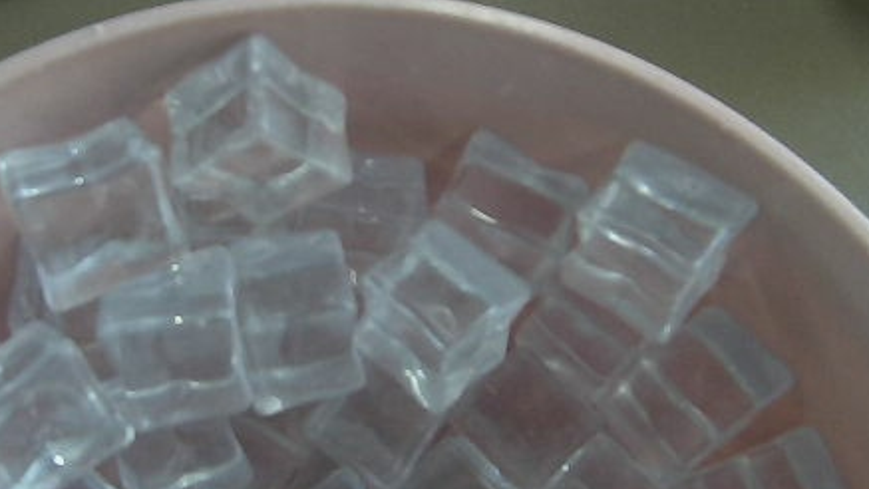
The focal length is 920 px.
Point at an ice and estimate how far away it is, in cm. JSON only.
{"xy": [88, 197], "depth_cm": 15.1}
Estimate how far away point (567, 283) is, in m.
0.157
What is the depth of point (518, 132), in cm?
16.5
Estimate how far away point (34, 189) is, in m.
0.148
